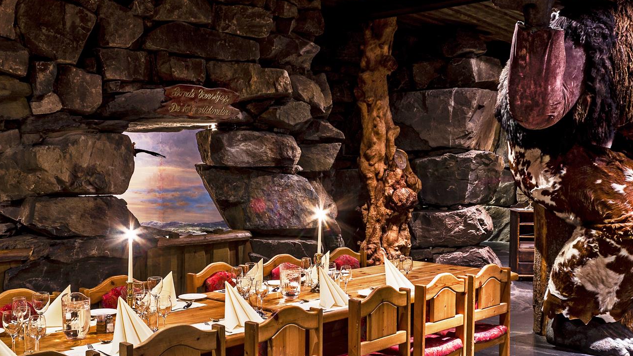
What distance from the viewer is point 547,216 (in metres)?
5.13

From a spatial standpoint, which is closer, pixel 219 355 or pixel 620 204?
pixel 219 355

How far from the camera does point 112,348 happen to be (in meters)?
2.53

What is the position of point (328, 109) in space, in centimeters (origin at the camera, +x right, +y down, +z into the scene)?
(11, -66, 656)

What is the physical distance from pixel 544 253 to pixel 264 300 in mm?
2604

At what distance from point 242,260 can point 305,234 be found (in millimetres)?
663

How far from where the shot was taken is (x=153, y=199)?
24.6ft

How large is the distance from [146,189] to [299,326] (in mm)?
4968

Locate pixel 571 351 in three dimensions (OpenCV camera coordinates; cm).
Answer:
(186, 127, 497)

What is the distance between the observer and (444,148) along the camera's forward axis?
7.69m

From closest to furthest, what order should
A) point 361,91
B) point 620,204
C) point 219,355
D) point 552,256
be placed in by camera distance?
point 219,355
point 620,204
point 552,256
point 361,91

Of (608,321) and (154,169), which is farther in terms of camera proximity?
(154,169)

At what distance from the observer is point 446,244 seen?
302 inches

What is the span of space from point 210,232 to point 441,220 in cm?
285

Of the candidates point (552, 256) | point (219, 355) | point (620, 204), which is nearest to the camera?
point (219, 355)

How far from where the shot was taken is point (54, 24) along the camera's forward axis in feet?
15.2

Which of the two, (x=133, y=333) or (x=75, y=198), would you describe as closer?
(x=133, y=333)

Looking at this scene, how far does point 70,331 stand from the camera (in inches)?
106

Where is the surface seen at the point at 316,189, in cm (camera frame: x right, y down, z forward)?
(0, 12, 662)

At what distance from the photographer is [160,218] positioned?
7.54 m

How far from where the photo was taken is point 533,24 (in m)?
4.05

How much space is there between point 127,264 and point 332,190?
2731 millimetres

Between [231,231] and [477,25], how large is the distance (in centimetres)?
352
